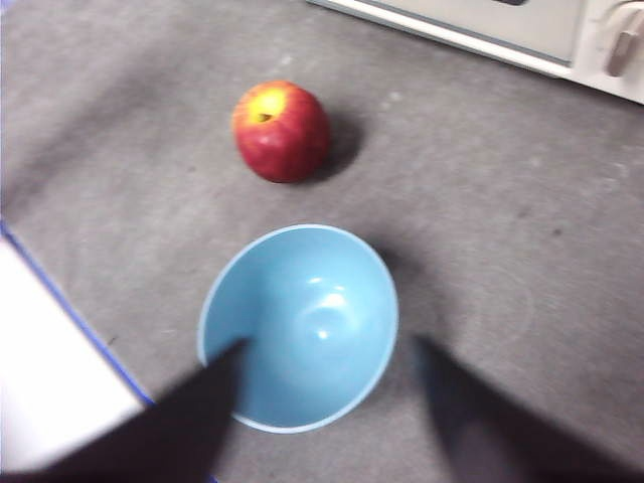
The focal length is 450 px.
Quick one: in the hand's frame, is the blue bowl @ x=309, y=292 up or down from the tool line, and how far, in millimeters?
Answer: 75 millimeters down
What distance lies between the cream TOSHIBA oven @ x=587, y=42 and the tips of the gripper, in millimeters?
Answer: 259 millimeters
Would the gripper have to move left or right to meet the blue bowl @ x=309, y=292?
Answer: Left
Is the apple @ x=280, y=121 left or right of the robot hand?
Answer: Left
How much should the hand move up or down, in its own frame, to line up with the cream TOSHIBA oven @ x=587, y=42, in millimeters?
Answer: 84 millimeters up
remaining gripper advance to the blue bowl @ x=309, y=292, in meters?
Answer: 0.175 meters
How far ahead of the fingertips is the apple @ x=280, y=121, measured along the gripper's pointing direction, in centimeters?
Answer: 22.8 centimeters
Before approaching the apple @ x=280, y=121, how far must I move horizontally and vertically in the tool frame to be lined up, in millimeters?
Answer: 36 millimeters left; 34 millimeters up
